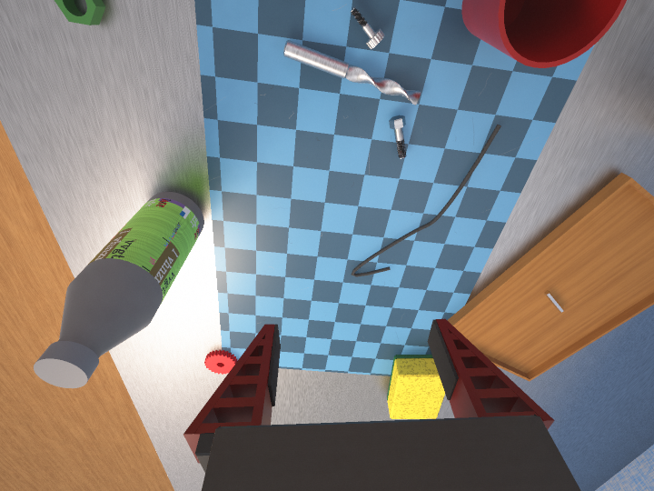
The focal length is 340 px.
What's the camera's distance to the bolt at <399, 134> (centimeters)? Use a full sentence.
The bolt at <399, 134> appears at a camera distance of 30.2 centimetres.
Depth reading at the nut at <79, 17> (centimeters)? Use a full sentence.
The depth of the nut at <79, 17> is 24.9 centimetres.
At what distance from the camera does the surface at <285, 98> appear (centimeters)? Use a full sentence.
In camera coordinates, the surface at <285, 98> has a depth of 29.4 centimetres.
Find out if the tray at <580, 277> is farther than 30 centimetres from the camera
yes
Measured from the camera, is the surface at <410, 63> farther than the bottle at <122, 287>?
yes
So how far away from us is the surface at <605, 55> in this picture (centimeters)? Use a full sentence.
From the viewpoint of this photo, the surface at <605, 55> is 27.7 centimetres away.
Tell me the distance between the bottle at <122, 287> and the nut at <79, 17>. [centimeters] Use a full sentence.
The nut at <79, 17> lies at a distance from the bottle at <122, 287> of about 20.3 centimetres.
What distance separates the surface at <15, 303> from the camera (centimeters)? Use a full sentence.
The range from the camera to the surface at <15, 303> is 127.8 centimetres.
